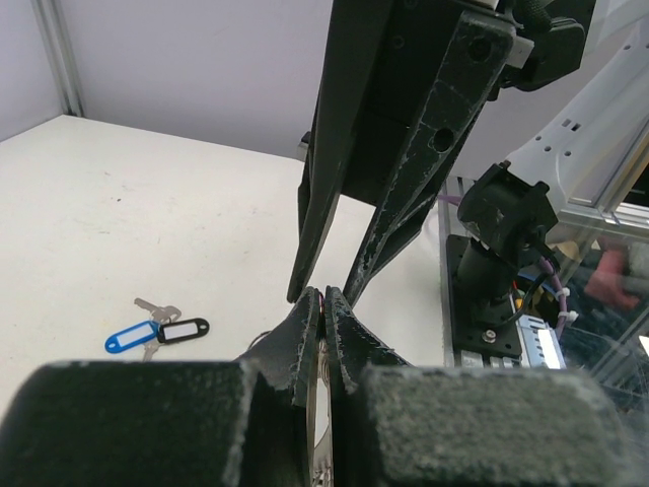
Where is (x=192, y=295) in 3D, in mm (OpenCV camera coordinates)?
(-140, 51, 420)

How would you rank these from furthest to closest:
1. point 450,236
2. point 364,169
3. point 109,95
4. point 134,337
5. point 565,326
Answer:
point 109,95
point 450,236
point 565,326
point 134,337
point 364,169

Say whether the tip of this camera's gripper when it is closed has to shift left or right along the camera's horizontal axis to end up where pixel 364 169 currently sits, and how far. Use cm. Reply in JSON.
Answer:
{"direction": "right", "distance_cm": 2.0}

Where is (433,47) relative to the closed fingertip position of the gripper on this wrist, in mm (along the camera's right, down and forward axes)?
(43, -97, 6)

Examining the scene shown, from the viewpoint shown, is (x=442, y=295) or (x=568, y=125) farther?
(x=442, y=295)

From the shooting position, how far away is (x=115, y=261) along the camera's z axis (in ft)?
1.466

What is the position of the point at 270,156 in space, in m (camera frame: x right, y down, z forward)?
(-0.095, -0.158, 0.693)

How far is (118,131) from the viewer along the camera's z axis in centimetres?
70.0

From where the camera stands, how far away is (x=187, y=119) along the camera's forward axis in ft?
2.484

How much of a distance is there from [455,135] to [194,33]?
25.93 inches

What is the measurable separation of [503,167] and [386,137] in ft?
0.867

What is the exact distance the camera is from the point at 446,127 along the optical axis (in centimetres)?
15.3

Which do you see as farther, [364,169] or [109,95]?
[109,95]

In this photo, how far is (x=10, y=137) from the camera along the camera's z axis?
66.3 centimetres

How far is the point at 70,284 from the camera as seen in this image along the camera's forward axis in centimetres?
41.2

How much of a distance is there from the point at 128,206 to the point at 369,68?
0.472 metres

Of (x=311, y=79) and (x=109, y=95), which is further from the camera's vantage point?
(x=109, y=95)

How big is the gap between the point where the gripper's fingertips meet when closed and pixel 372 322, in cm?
28.4

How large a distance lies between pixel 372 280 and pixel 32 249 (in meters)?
0.390

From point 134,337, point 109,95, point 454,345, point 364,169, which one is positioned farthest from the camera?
point 109,95

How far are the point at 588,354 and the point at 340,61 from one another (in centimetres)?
43.2

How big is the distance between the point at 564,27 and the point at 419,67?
13.4cm

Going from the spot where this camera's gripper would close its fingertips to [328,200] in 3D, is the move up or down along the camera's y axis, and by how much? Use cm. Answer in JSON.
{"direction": "up", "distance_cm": 3.7}

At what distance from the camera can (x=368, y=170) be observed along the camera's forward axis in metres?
0.199

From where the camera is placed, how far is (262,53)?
0.659 metres

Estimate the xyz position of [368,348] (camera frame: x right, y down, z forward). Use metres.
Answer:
(0.010, 0.022, 0.087)

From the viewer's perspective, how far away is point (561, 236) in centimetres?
64.7
